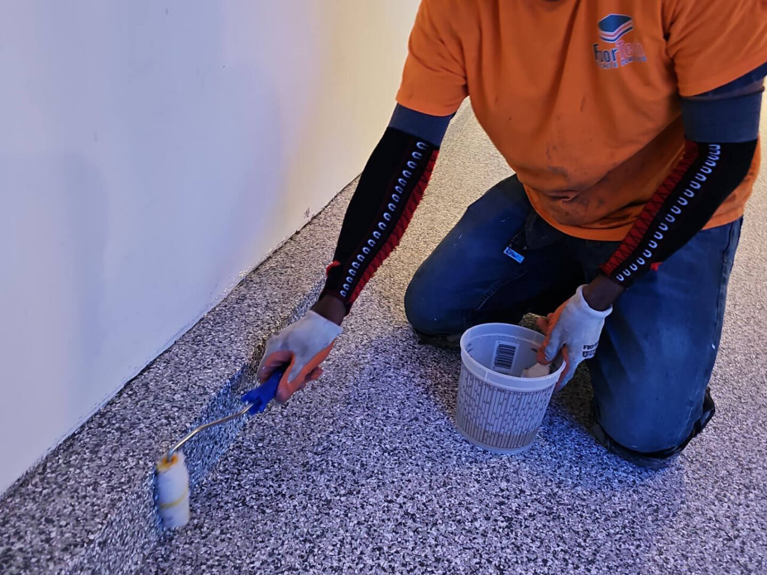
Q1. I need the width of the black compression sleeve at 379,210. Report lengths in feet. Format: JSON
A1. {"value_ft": 0.3}

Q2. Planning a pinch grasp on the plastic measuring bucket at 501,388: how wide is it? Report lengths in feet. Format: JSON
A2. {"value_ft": 0.5}

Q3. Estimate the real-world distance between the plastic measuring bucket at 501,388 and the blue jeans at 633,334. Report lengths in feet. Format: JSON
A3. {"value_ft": 0.8}

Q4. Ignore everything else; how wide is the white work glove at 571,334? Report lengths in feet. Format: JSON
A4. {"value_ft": 0.3}

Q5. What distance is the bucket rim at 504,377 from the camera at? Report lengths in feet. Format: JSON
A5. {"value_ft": 4.6}

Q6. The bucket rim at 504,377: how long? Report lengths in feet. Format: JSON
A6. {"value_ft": 0.5}

